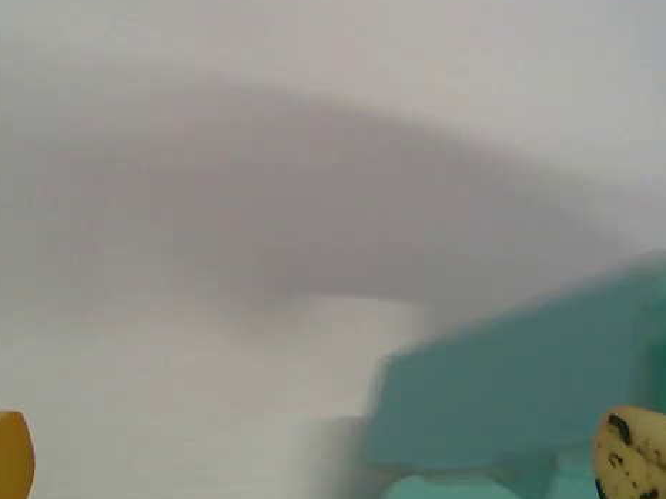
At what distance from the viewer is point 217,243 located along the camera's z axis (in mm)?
230

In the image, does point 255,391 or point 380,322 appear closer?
point 255,391

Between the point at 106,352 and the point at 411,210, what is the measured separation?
6.11 inches

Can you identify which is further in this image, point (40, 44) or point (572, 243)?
point (572, 243)

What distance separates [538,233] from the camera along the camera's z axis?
0.312 m

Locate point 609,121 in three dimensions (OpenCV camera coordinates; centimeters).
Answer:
(18.0, -8.3, 36.9)

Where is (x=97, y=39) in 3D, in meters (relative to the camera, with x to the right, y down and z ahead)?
(-0.101, -0.090, 0.231)

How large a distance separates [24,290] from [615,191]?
329 mm

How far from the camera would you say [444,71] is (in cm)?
31.6

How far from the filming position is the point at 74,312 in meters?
0.199

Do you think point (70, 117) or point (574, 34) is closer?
point (70, 117)

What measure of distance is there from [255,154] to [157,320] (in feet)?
0.281

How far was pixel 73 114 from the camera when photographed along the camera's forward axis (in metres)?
0.218

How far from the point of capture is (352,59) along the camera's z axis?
290 mm

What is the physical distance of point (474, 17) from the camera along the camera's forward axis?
0.340m

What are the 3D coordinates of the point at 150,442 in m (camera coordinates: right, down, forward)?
(-0.065, 0.069, 0.199)

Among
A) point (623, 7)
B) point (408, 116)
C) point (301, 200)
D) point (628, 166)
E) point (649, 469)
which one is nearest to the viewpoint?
point (649, 469)

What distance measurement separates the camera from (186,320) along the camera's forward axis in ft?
0.709

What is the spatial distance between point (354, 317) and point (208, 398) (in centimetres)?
7.2

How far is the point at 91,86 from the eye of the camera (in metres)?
0.225

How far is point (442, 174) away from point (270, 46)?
0.109m

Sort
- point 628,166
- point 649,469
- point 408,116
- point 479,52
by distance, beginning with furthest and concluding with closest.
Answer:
point 628,166
point 479,52
point 408,116
point 649,469

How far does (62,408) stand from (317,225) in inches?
4.95
